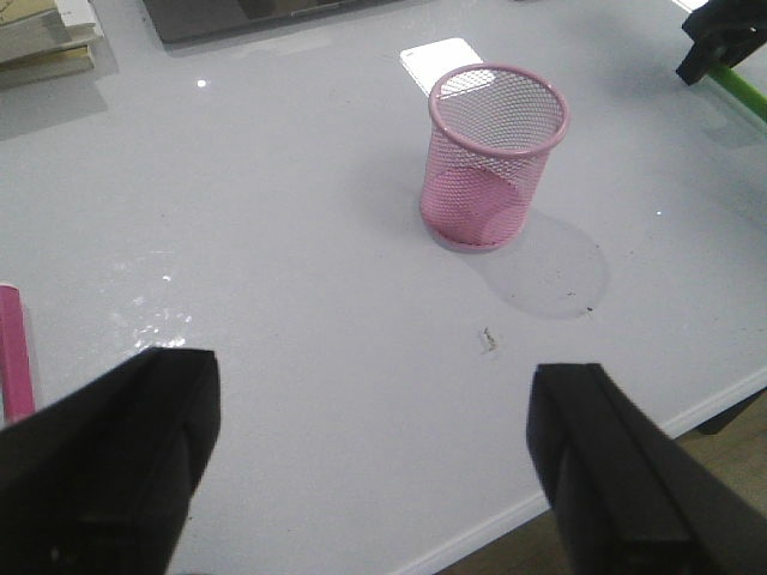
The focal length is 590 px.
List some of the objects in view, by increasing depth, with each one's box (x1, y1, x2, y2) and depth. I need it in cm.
1. pink marker: [0, 284, 35, 423]; 34.0 cm
2. pink mesh pen holder: [421, 63, 569, 250]; 42.0 cm
3. book: [0, 0, 72, 62]; 46.7 cm
4. book: [0, 44, 93, 89]; 51.2 cm
5. green stick: [708, 63, 767, 122]; 52.9 cm
6. white card: [400, 38, 483, 96]; 56.4 cm

